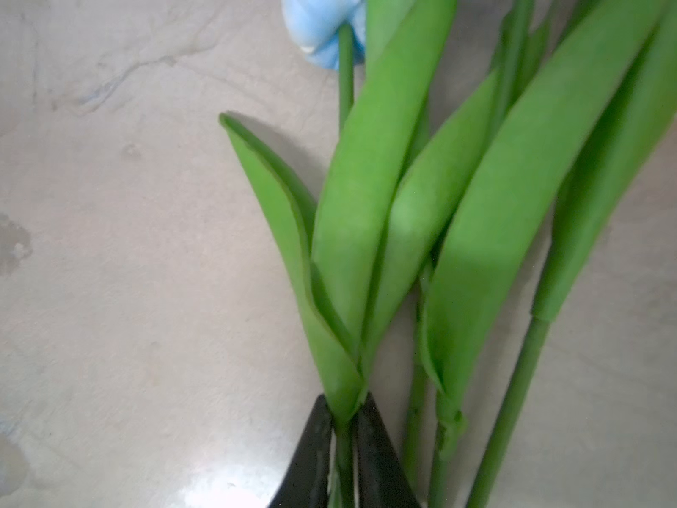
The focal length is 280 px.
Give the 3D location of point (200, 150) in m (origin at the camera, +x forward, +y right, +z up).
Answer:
(0.115, -0.055, 0.038)

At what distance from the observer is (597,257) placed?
3.60 inches

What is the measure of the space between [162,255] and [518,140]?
0.411ft

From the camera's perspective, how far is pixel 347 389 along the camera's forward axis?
8.6 cm

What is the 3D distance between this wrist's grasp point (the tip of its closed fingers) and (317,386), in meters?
0.01

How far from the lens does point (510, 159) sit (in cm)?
7.0

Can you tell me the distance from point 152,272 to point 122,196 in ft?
0.11

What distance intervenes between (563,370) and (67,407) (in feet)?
0.60

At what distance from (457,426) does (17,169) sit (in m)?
0.20

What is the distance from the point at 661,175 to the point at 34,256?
0.775 feet

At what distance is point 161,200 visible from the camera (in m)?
0.12

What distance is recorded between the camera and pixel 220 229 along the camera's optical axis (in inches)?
4.38

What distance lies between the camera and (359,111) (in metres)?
0.08

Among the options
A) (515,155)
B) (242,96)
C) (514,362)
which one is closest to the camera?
(515,155)

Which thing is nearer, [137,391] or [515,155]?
[515,155]

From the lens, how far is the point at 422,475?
9.5cm

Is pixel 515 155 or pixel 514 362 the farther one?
pixel 514 362

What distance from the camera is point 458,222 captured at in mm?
76

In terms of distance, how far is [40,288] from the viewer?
12.1 cm

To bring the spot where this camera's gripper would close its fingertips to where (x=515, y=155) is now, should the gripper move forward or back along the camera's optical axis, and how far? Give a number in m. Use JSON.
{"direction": "back", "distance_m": 0.025}

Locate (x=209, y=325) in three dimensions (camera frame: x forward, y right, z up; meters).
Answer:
(0.109, -0.048, -0.025)

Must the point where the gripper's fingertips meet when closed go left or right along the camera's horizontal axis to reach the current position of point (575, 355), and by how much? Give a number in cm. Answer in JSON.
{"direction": "right", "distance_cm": 7.5}

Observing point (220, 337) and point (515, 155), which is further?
point (220, 337)

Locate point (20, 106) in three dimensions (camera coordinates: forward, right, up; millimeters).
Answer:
(129, -141, 62)

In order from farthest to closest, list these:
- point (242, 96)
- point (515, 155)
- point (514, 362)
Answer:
point (242, 96) → point (514, 362) → point (515, 155)

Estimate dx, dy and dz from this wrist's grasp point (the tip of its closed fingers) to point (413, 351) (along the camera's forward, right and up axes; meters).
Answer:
(0.003, 0.025, 0.018)

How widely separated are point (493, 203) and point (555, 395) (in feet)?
0.21
